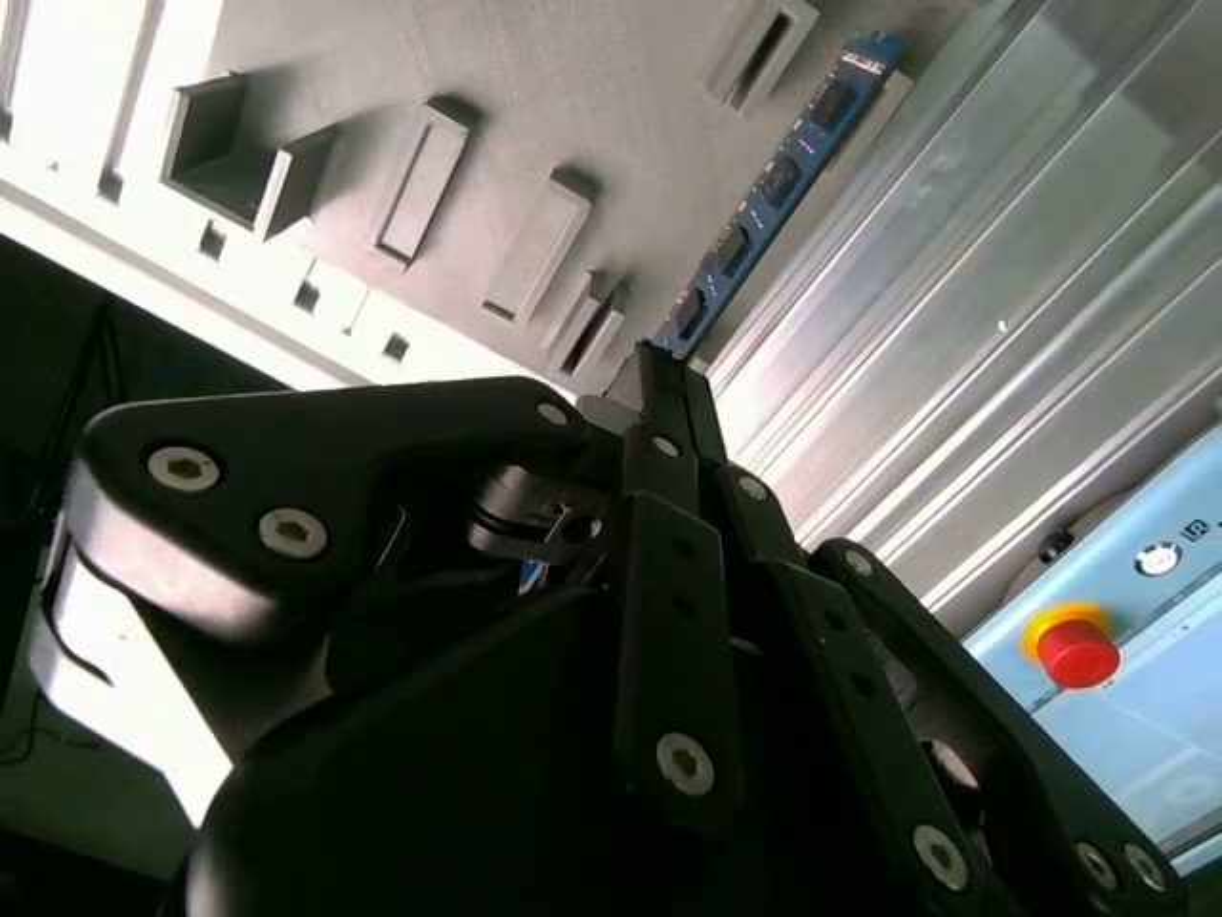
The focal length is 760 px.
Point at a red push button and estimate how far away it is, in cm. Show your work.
Location: (1079, 658)
Edges: (1056, 624), (1099, 685)
Size in the image = √((1099 - 1056)² + (685 - 624)²) = 75 px
Real size ≈ 3.1 cm
Distance = focal length × real size / size in the image = 760 × 3.1 / 75 = 31.4 cm
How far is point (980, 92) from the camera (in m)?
0.252
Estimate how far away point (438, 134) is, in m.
0.252
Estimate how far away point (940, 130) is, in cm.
25.9
